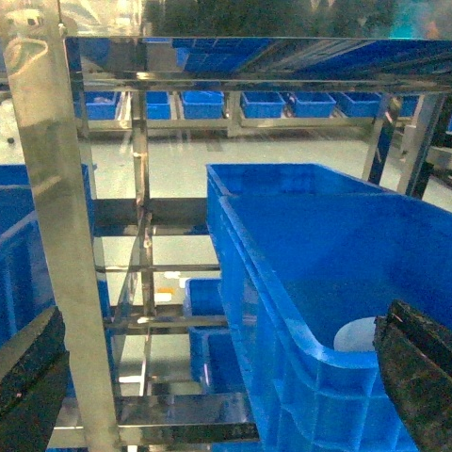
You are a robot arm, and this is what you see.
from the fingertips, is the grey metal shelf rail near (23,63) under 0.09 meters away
No.
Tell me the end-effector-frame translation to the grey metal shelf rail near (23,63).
Left 0.107 meters, up 0.044 meters, forward 0.169 meters.
